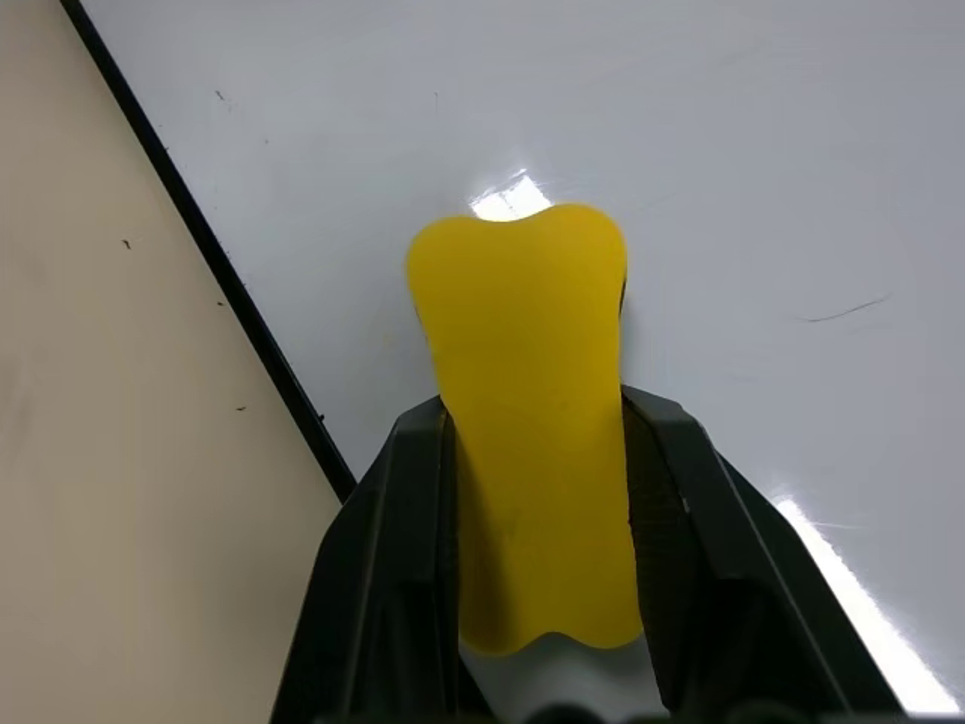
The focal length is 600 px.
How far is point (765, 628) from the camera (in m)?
0.061
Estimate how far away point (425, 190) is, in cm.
13.2
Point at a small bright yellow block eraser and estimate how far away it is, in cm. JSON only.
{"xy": [517, 297], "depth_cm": 9.3}
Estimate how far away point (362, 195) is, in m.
0.133
